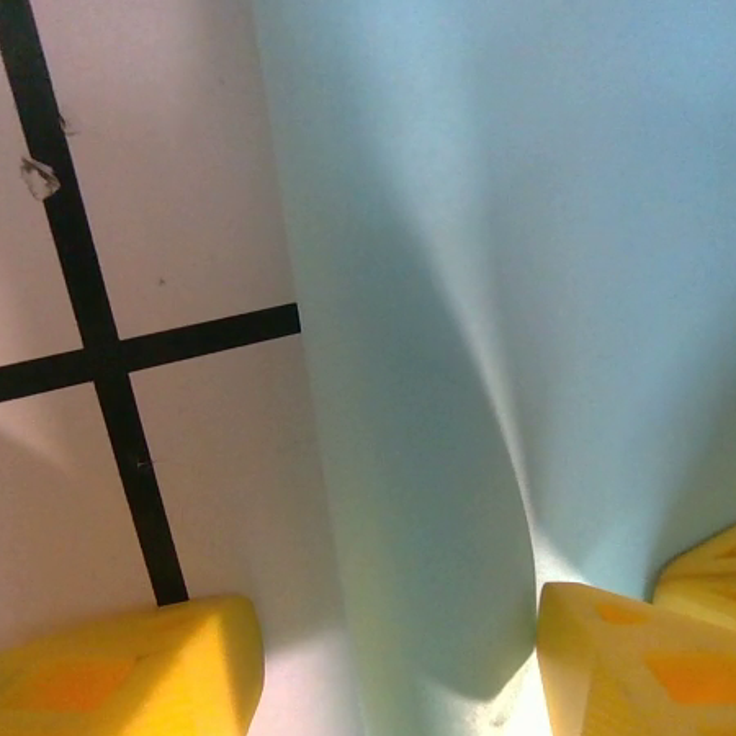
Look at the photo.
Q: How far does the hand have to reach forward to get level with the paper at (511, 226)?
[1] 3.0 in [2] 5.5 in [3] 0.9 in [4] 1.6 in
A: 3
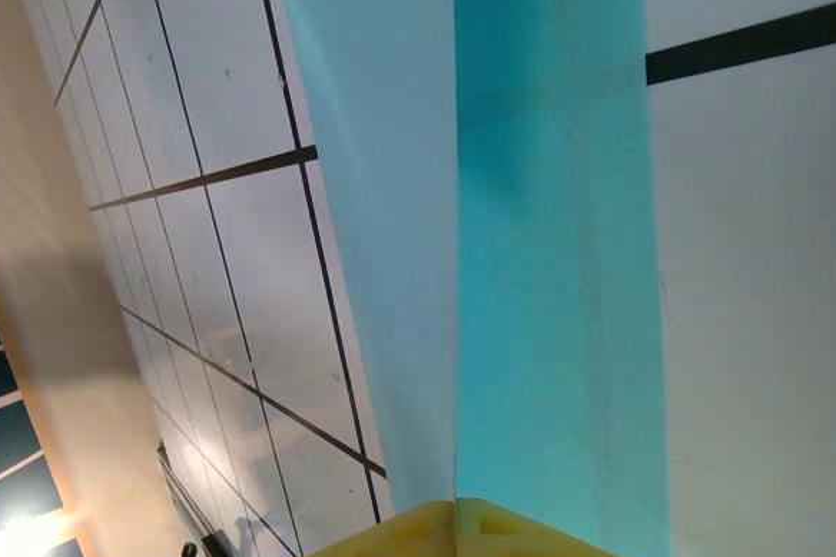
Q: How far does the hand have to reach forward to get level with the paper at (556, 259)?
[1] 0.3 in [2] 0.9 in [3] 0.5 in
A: 2
